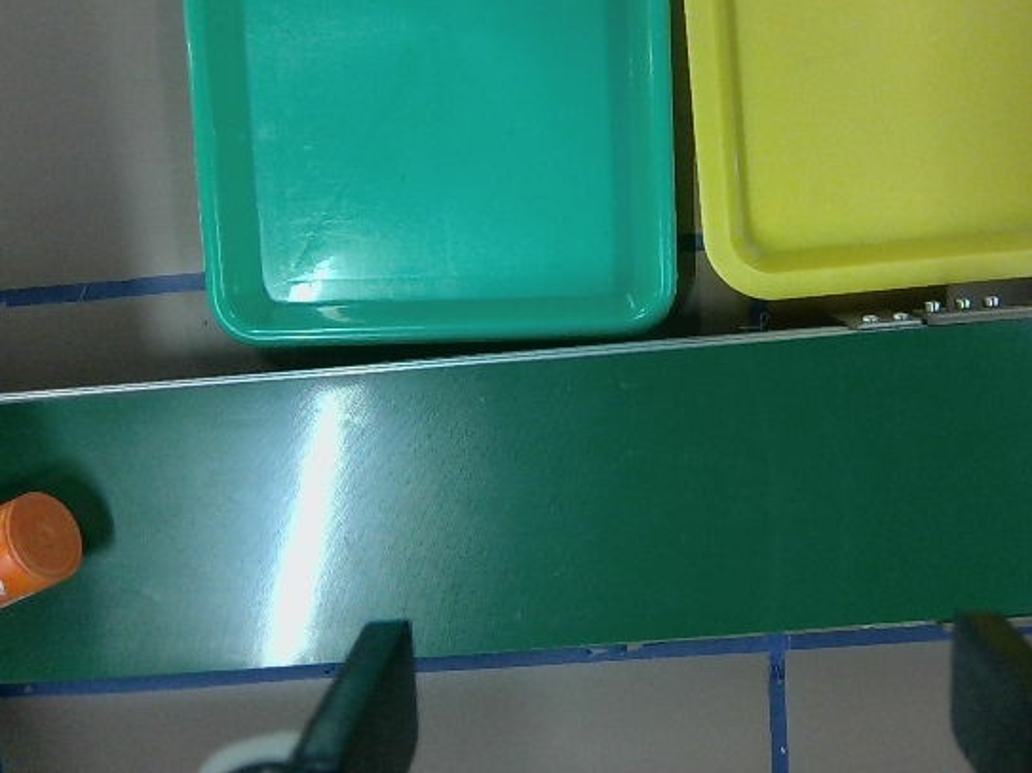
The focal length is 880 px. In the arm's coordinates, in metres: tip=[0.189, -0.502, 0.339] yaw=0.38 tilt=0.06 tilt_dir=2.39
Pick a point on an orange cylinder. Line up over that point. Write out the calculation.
Orange cylinder: pixel (40, 534)
Going straight down, the gripper lands at: (652, 403)
Gap right in the picture ≈ -0.299 m
Gap up in the picture ≈ -0.057 m
Picture right, in the arm's axes = (cos(yaw), sin(yaw)) = (cos(0.38), sin(0.38)) = (0.929, 0.371)
Picture up, in the arm's axes = (-sin(yaw), cos(yaw)) = (-0.371, 0.929)
Move = gap right × picture right + gap up × picture up = -0.299 × (0.929, 0.371) + (-0.057) × (-0.371, 0.929) = (-0.257, -0.164) m
Target = tip + move = (0.189, -0.502) + (-0.257, -0.164) = (-0.068, -0.666) m
Length of the move = √((-0.257)² + (-0.164)²) = 0.305 m
Lined up to begin with (within 0.02 m)? 0.305 ≥ 0.02, so no
